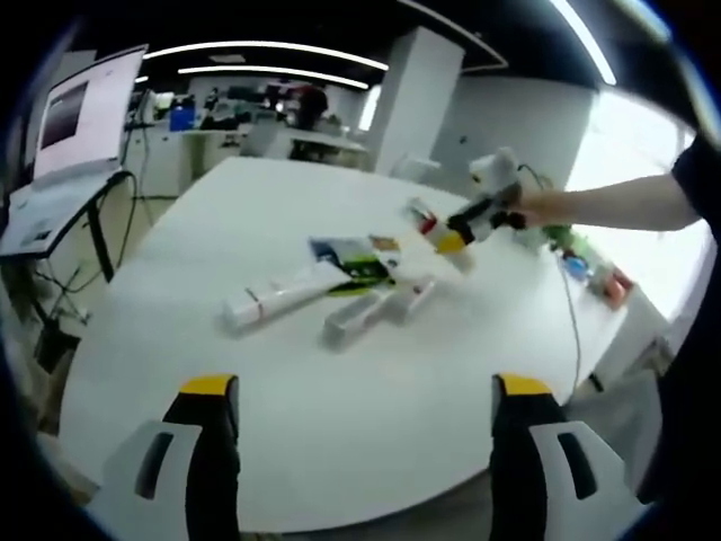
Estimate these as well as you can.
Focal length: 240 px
Question: Please tell me whether the spot at pixel (347, 224) or the spot at pixel (336, 162) is farther from the camera.
Answer: spot at pixel (336, 162)

Question: how about the spot at pixel (323, 122), is it farther than 4.9 metres from the camera
Answer: no

Question: camera distance: the spot at pixel (388, 315) less than the spot at pixel (195, 100)?
Answer: yes

